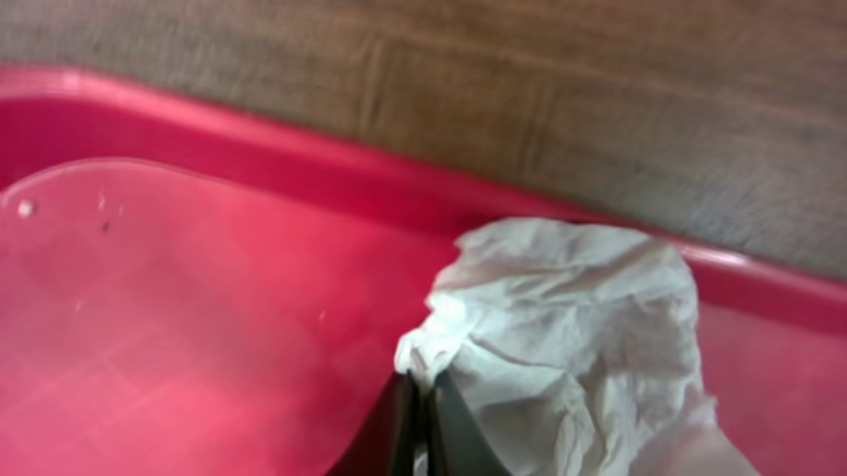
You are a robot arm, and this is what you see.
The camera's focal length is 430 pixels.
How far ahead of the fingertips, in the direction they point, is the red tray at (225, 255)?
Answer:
0.6 centimetres.
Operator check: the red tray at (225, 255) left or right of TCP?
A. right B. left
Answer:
B. left
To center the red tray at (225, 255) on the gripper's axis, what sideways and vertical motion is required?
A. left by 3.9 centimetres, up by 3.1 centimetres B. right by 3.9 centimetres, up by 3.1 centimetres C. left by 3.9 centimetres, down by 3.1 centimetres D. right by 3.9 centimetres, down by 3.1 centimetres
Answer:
A. left by 3.9 centimetres, up by 3.1 centimetres
